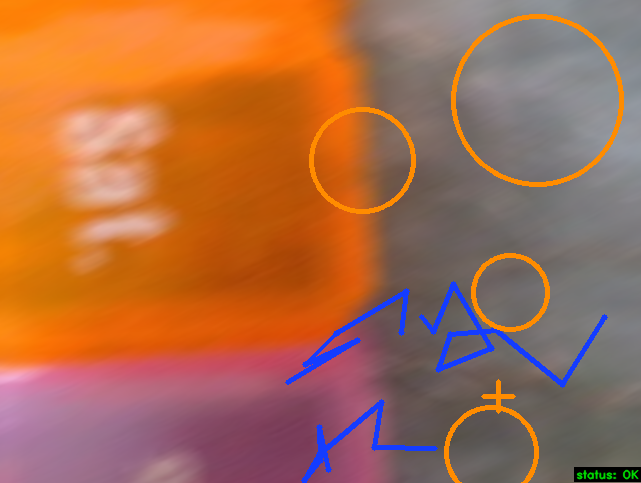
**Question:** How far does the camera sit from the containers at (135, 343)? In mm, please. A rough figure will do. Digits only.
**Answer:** 70

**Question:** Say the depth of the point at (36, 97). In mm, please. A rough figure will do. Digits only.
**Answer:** 70

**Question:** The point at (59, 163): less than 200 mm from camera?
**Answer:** yes

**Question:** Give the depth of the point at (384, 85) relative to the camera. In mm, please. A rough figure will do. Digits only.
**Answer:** 89

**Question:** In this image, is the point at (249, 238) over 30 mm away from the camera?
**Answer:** yes

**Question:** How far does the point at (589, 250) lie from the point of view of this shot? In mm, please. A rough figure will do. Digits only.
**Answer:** 87

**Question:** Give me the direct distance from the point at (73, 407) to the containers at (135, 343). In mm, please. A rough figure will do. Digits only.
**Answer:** 9

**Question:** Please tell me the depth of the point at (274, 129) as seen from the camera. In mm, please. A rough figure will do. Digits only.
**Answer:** 68

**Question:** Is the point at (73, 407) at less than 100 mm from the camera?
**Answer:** yes

